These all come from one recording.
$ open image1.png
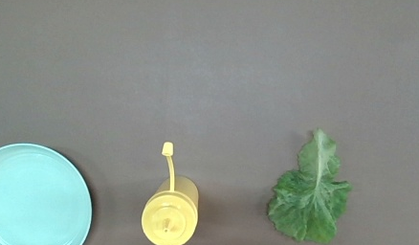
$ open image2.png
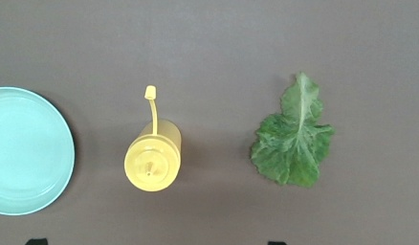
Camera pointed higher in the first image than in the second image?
Yes.
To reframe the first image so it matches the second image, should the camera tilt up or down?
Down.
